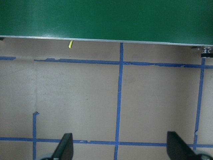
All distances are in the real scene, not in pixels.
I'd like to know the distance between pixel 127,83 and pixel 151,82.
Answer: 0.072 metres
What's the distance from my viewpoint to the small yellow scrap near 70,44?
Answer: 0.434 metres
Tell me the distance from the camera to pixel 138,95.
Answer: 0.456 metres
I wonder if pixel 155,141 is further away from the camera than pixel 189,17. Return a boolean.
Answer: true
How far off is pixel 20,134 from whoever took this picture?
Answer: 0.463 metres
